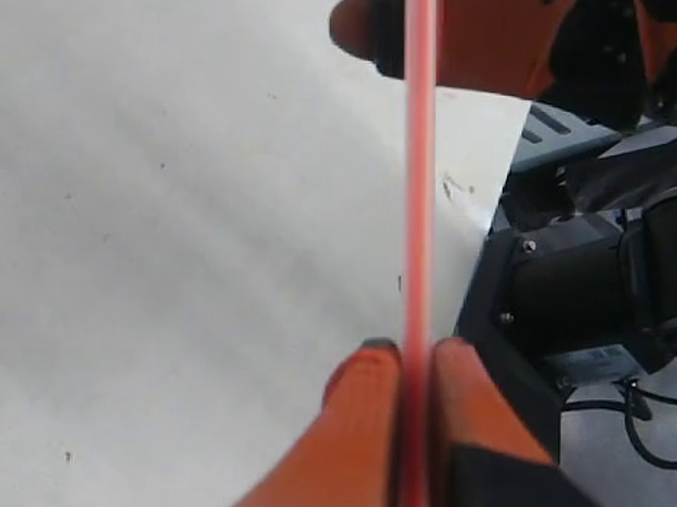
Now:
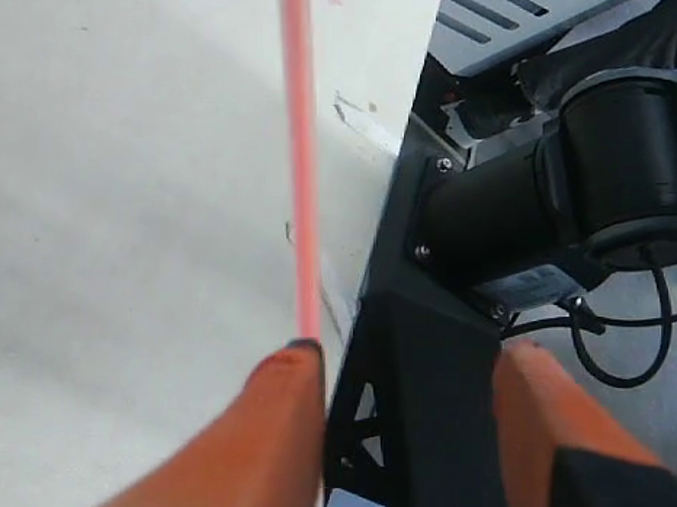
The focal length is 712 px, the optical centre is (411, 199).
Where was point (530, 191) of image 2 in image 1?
[612, 276]
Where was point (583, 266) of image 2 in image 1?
[650, 350]
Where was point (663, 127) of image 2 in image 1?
out of view
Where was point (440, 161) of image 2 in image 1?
[526, 243]
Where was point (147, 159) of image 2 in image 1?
[305, 206]
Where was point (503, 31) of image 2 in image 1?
[554, 134]
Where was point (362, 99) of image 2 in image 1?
[464, 181]
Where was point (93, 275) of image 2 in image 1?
[262, 293]
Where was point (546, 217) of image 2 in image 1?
[625, 301]
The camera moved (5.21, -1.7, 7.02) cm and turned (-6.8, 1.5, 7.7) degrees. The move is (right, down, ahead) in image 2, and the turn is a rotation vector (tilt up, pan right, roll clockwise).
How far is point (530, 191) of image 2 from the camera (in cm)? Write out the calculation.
Same point in image 1: (612, 276)
Lens distortion: small
Without the rotation = (612, 276) rotated by (6.8, -1.5, -7.7) degrees = (594, 165)
Disparity in x = 594 − 530 = 64 px
Pixels from centre = 594 − 411 = 183 px
Depth = (focal length × move right − pixels from centre × move ahead) / disparity = (712 × 5.21 − 183 × 7.02) / 64 = (3709.52 − 1284.66) / 64 = 2424.86 / 64 = 37.9 cm
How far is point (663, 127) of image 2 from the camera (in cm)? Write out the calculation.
Same point in image 1: out of view, so can't triangulate
Depth ≈ 36.3 cm
